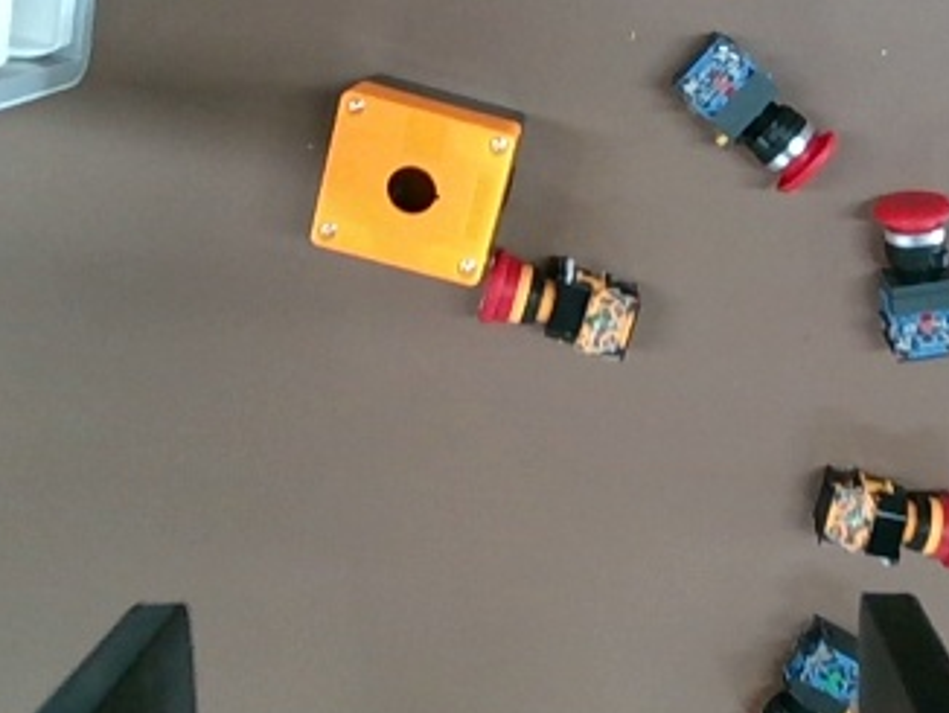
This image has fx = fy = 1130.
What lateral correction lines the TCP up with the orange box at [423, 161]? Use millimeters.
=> Left: 69mm
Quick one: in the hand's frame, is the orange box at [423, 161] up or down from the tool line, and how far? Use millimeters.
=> Up: 48mm
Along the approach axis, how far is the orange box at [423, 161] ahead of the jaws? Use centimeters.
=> 33cm
